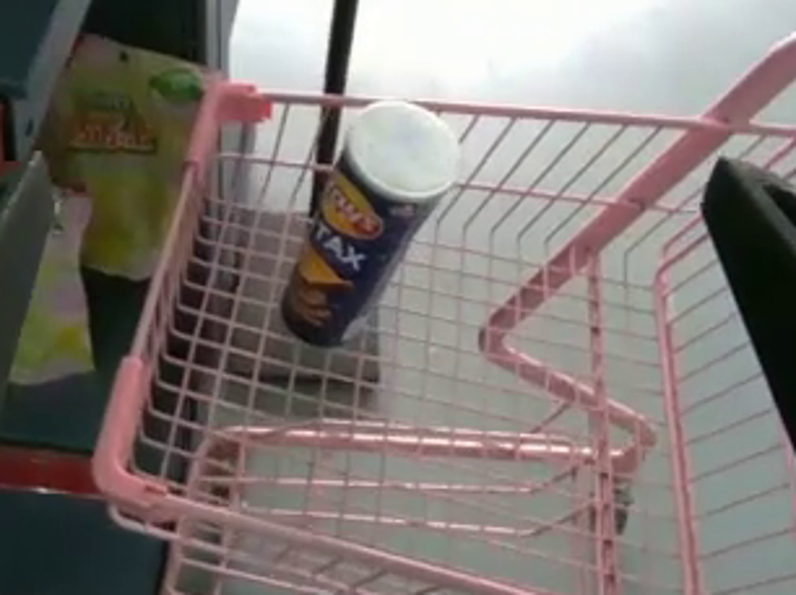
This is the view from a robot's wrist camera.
would the blue can near 396,164 be more than 30 millimetres across
Answer:
Yes.
The blue can near 396,164 — depth? Say it as you would aloud.
Answer:
Four hundred eighty millimetres.
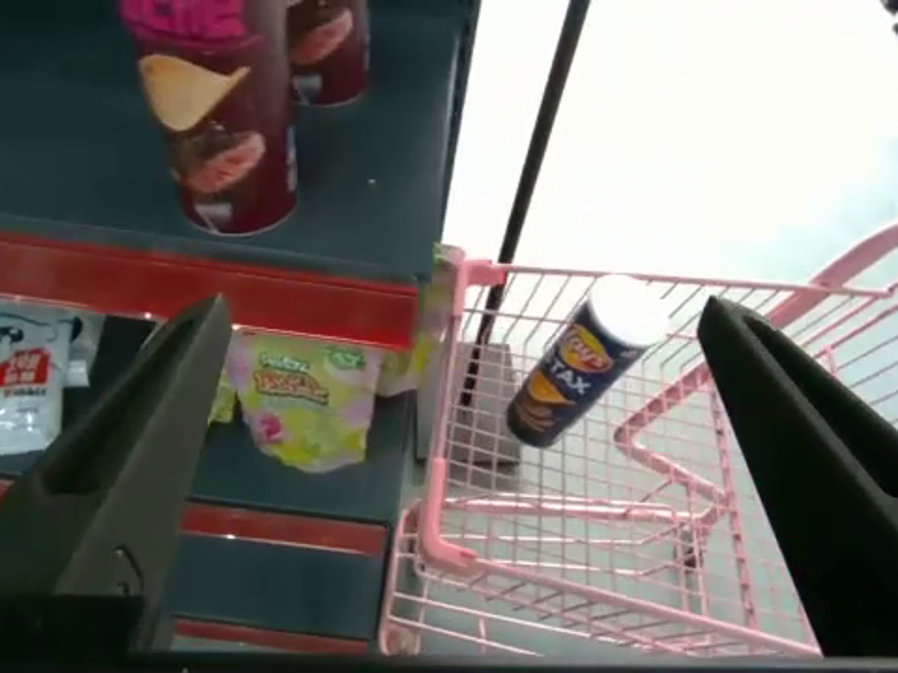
The blue can near 614,328 — depth? Say it as you would aloud.
Answer:
Four hundred seventy-nine millimetres.
